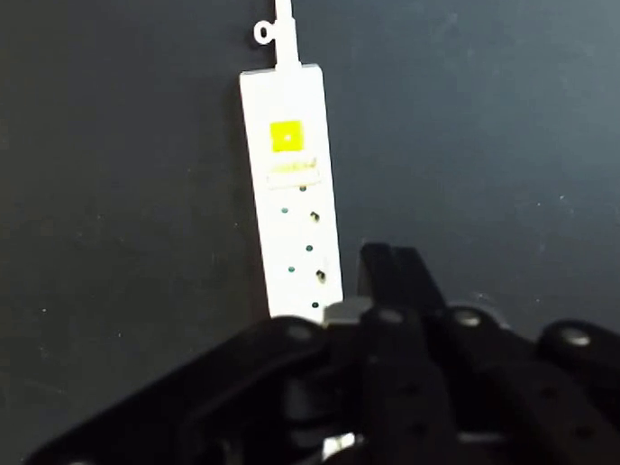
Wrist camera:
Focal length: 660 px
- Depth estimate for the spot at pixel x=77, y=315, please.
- I'd estimate 18.5 inches.
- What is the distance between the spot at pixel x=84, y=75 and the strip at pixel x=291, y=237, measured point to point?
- Roughly 6.9 inches in a straight line.
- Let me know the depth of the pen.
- I can't tell, because I don't see any pen.
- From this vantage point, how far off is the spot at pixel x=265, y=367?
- Estimated at 4.3 inches.
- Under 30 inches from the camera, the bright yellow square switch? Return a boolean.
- true
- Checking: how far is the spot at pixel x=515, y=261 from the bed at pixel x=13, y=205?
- There isn't a bed in this view.
